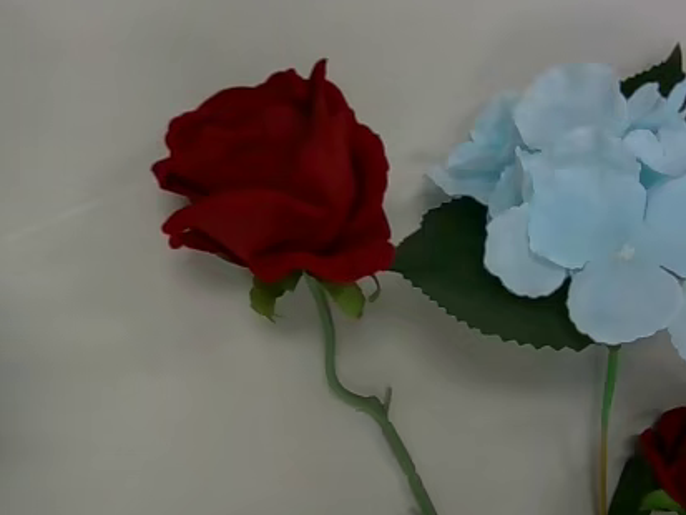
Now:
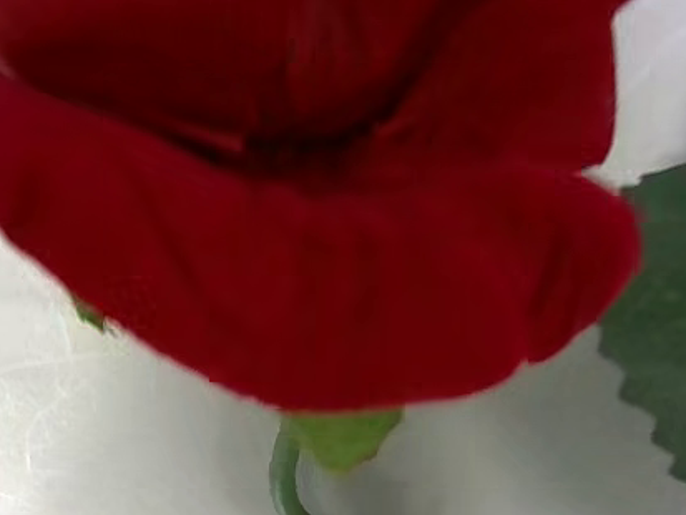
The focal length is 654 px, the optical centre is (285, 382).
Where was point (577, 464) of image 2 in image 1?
[432, 342]
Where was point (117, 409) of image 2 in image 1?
[262, 367]
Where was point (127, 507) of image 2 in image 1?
[273, 408]
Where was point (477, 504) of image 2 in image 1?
[402, 369]
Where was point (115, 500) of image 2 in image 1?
[268, 406]
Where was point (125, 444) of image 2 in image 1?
[268, 380]
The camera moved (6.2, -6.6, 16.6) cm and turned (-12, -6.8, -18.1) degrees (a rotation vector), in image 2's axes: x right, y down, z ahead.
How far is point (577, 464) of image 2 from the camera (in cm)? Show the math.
In image 1: (432, 342)
Lens distortion: small
With the camera's turn undone = (432, 342) rotated by (12, 6.8, 18.1) degrees = (549, 263)
Shift in y = 263 - 464 = -201 px
Pixels from centre = 263 - 382 = -119 px
Depth = (focal length × move down - pixels from centre × move ahead) / shift = (654 × (-6.6) - (-119) × 16.6) / (-201) = (-4316.4 - (-1975.4)) / (-201) = -2341 / (-201) = 11.6 cm
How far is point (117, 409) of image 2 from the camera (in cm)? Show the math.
In image 1: (262, 367)
Lens distortion: small
With the camera's turn undone = (262, 367) rotated by (12, 6.8, 18.1) degrees = (367, 235)
Shift in x = 367 - 117 = 250 px
Pixels from centre = 367 - 285 = 82 px
Depth = (focal length × move right - pixels from centre × move ahead) / shift = (654 × 6.2 - 82 × 16.6) / 250 = (4054.8 - 1361.2) / 250 = 2693.6 / 250 = 10.8 cm
